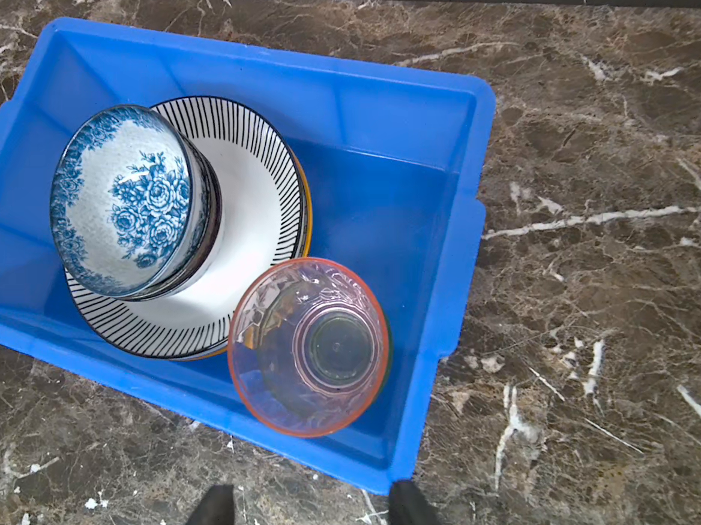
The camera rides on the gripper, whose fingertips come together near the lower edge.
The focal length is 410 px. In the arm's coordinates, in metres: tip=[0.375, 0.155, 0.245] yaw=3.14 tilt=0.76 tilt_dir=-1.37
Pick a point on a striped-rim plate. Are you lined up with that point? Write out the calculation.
Striped-rim plate: at (253, 168)
Where the gripper would land if lowered vertically: (364, 426)
Gap right in the image ~ -0.081 m
Gap up in the image ~ 0.194 m
Image right, in the arm's axes = (cos(yaw), sin(yaw)) = (cos(3.14), sin(3.14)) = (-1.000, 0.002)
Image up, in the arm's axes = (-sin(yaw), cos(yaw)) = (-0.002, -1.000)
Move = gap right * image right + gap up * image up = -0.081 * (-1.000, 0.002) + 0.194 * (-0.002, -1.000) = (0.081, -0.194) m
New position = tip + move = (0.375, 0.155) + (0.081, -0.194) = (0.456, -0.039) m
Distance to move = sqrt(0.081**2 + (-0.194)**2) = 0.210 m
Lined up (within 0.02 m)? 0.210 >= 0.02, so no
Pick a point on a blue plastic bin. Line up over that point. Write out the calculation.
Blue plastic bin: at (172, 48)
Where the gripper would land if lowered vertically: (364, 426)
Gap right in the image ~ -0.128 m
Gap up in the image ~ 0.263 m
Image right, in the arm's axes = (cos(yaw), sin(yaw)) = (cos(3.14), sin(3.14)) = (-1.000, 0.002)
Image up, in the arm's axes = (-sin(yaw), cos(yaw)) = (-0.002, -1.000)
Move = gap right * image right + gap up * image up = -0.128 * (-1.000, 0.002) + 0.263 * (-0.002, -1.000) = (0.127, -0.263) m
New position = tip + move = (0.375, 0.155) + (0.127, -0.263) = (0.502, -0.108) m
Distance to move = sqrt(0.127**2 + (-0.263)**2) = 0.292 m
Lined up already (within 0.02 m)? 0.292 >= 0.02, so no
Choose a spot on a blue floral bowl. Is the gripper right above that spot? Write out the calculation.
Blue floral bowl: at (130, 198)
Where the gripper would land if lowered vertically: (364, 426)
Gap right in the image ~ -0.167 m
Gap up in the image ~ 0.160 m
Image right, in the arm's axes = (cos(yaw), sin(yaw)) = (cos(3.14), sin(3.14)) = (-1.000, 0.002)
Image up, in the arm's axes = (-sin(yaw), cos(yaw)) = (-0.002, -1.000)
Move = gap right * image right + gap up * image up = -0.167 * (-1.000, 0.002) + 0.160 * (-0.002, -1.000) = (0.167, -0.160) m
New position = tip + move = (0.375, 0.155) + (0.167, -0.160) = (0.542, -0.005) m
Distance to move = sqrt(0.167**2 + (-0.160)**2) = 0.231 m
Lined up (within 0.02 m)? 0.231 >= 0.02, so no
